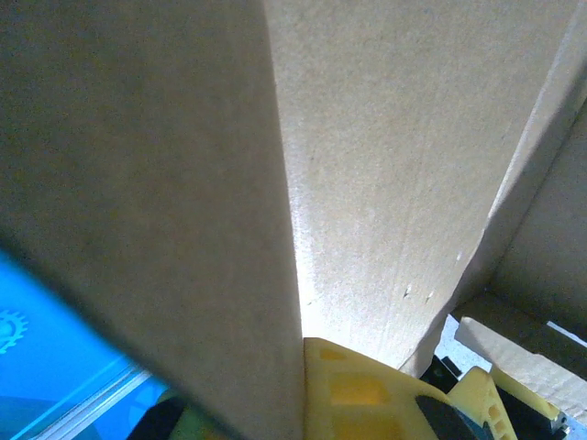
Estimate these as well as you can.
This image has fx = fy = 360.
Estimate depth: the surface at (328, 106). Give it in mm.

Roughly 86mm

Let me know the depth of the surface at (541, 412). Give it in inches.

Roughly 11.4in

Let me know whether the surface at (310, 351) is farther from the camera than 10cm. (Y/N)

N

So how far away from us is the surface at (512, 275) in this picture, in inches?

Roughly 12.3in

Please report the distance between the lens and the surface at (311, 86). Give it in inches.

Roughly 3.1in

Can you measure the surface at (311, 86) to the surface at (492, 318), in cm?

Roughly 29.8cm

